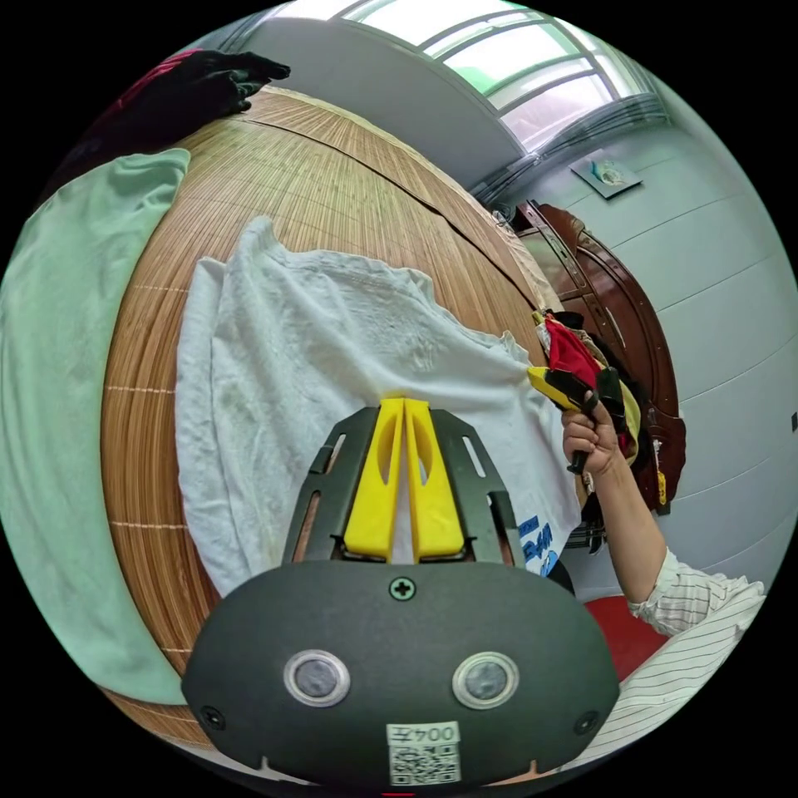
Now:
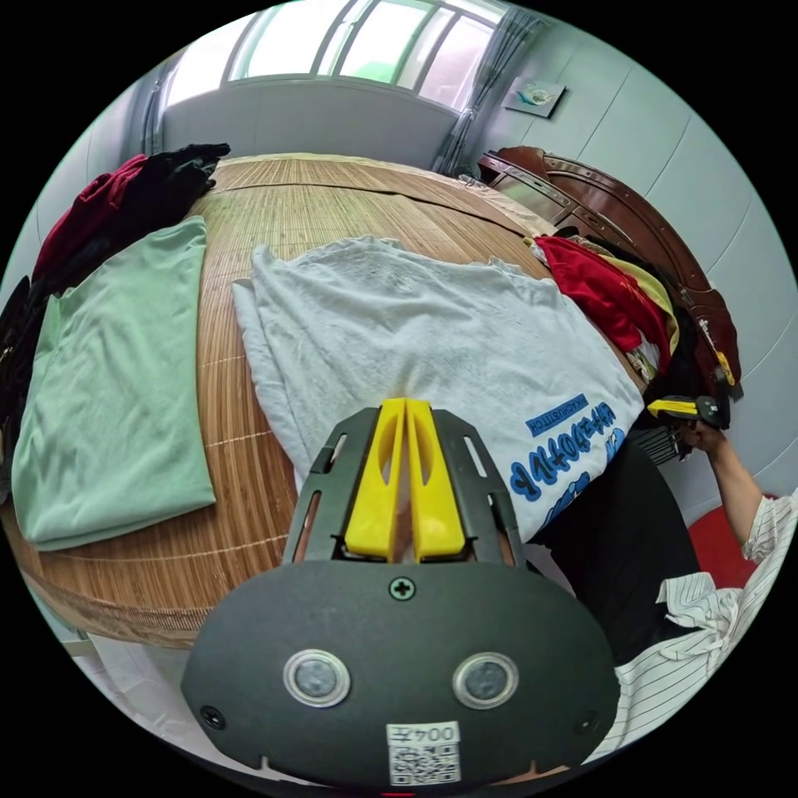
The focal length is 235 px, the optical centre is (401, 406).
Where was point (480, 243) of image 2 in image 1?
[498, 309]
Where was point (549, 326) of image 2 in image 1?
[532, 435]
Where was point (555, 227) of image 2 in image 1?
[561, 303]
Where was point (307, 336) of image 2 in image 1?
[273, 424]
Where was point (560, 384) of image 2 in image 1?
[522, 504]
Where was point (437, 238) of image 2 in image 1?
[464, 288]
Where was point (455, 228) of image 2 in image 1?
[481, 281]
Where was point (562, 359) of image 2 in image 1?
[532, 477]
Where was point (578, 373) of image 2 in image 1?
[539, 493]
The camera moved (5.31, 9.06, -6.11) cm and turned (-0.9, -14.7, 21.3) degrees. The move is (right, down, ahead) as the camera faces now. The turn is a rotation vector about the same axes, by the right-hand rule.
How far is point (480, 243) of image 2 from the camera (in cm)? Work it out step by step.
In image 1: (498, 309)
Lens distortion: too large to triangulate
Depth by eye ≈ 54.7 cm
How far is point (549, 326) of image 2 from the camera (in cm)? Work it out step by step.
In image 1: (532, 435)
Lens distortion: too large to triangulate
Depth by eye ≈ 38.5 cm
